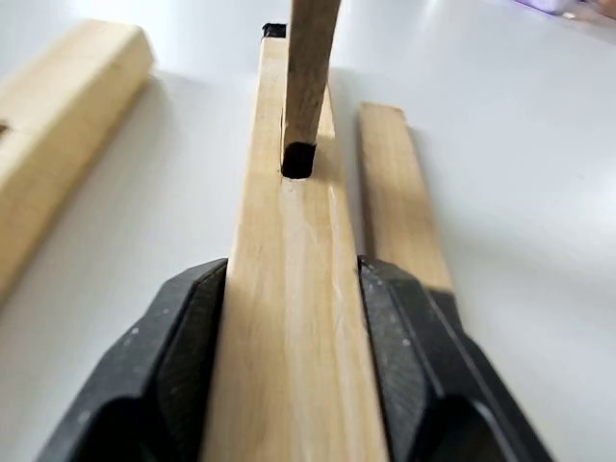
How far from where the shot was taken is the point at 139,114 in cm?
13.8

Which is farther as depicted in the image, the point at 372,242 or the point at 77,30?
the point at 77,30

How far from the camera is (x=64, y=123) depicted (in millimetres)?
106

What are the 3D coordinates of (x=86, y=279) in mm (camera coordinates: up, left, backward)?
(-10, 66, -89)

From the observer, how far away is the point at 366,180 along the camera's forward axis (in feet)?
0.395

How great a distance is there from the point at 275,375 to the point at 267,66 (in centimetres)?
14.5

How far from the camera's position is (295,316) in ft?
0.250

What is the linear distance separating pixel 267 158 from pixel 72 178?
0.240ft

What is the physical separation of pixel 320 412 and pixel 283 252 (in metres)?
0.043

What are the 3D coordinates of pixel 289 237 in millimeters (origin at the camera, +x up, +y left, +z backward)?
(3, 4, -90)

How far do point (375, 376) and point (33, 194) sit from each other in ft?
0.386

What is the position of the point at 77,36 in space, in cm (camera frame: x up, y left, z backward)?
(10.0, 10.6, -13.5)

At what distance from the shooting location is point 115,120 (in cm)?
13.1

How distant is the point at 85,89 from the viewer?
114mm

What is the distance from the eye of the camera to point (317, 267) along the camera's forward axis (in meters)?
0.085

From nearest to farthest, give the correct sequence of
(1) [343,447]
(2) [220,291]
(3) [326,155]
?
1. (1) [343,447]
2. (2) [220,291]
3. (3) [326,155]

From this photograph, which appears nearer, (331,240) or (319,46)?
(319,46)

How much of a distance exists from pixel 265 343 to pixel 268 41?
0.167 metres

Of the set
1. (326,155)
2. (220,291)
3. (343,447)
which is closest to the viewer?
(343,447)

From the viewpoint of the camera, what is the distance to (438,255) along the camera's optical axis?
10.1cm

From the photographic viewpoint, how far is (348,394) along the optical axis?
67 millimetres

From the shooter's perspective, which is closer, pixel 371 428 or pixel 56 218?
pixel 371 428

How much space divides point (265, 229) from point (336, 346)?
1.61 inches
